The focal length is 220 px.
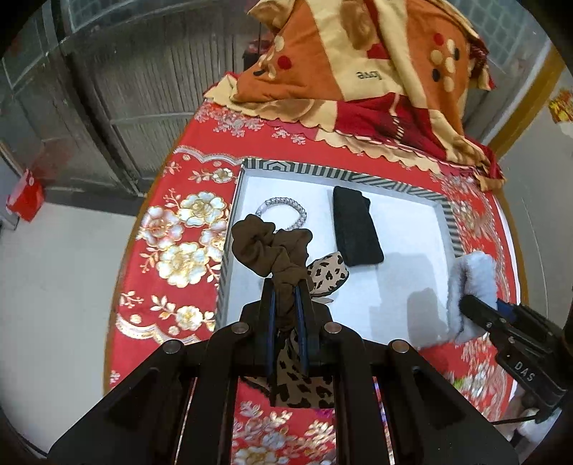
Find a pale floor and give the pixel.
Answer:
(53, 286)

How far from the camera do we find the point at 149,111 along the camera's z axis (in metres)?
0.657

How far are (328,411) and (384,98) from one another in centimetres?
54.5

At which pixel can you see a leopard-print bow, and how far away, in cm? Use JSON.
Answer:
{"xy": [328, 274], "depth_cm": 17.9}

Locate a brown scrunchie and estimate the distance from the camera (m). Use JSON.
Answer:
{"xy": [272, 247], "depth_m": 0.156}

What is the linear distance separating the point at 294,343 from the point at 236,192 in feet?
0.620

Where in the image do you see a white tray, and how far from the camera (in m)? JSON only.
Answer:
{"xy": [412, 222], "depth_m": 0.304}

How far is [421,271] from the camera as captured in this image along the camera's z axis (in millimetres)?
271

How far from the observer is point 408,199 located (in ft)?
1.034

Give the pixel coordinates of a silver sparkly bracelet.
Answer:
[287,211]

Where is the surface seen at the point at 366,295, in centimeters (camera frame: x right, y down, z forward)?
(10.2, 7.5, 25.1)

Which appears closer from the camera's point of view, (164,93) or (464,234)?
(464,234)

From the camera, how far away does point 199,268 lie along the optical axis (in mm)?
246

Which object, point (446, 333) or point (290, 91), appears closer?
point (446, 333)

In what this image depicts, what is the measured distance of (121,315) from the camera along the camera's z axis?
19.6 cm

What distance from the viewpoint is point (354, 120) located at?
358 millimetres

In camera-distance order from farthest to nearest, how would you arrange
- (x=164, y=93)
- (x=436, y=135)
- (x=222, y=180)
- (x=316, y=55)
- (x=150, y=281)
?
(x=164, y=93) → (x=436, y=135) → (x=316, y=55) → (x=222, y=180) → (x=150, y=281)

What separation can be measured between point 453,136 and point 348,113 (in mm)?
269

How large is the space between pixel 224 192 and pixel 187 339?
196 millimetres

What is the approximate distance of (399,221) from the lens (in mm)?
300

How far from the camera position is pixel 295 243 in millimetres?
159

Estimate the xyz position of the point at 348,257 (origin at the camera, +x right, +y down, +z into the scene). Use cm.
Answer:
(7.3, 2.6, 23.9)
